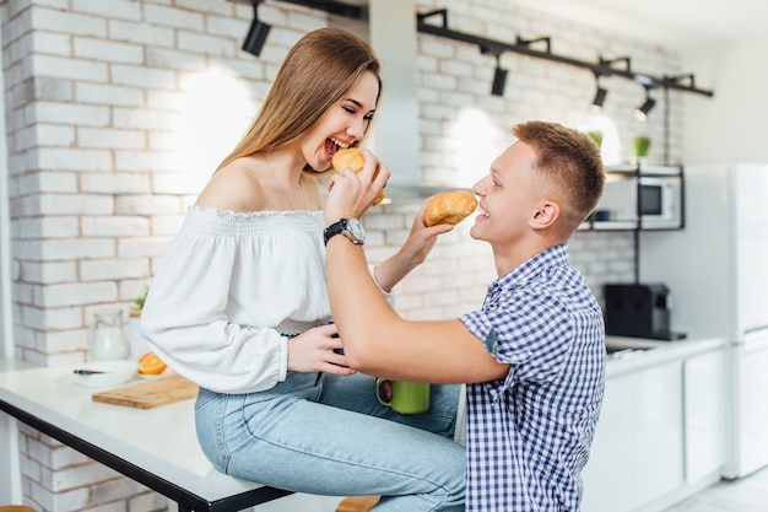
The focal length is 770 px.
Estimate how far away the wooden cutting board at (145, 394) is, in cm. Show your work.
Opposite edges: (95, 401), (190, 381)
Physical size: about 28.8 cm
Size in pixels = sqrt((190 - 95)^2 + (401 - 381)^2) = 97 px
Depth = focal length * physical size / size in pixels = 770 * 28.8 / 97 = 228.6 cm
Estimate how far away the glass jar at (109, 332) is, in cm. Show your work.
Opposite edges: (110, 311), (110, 360)
Physical size: about 17.2 cm
Size in pixels = 360 - 311 = 49 px
Depth = focal length * physical size / size in pixels = 770 * 17.2 / 49 = 270.3 cm
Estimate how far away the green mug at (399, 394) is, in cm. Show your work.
Opposite edges: (376, 395), (430, 400)
Physical size: about 11.7 cm
Size in pixels = sqrt((430 - 376)^2 + (400 - 395)^2) = 54 px
Depth = focal length * physical size / size in pixels = 770 * 11.7 / 54 = 166.8 cm
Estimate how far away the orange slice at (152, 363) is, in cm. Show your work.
Opposite edges: (138, 366), (166, 366)
Physical size: about 9.7 cm
Size in pixels = 166 - 138 = 28 px
Depth = focal length * physical size / size in pixels = 770 * 9.7 / 28 = 266.7 cm
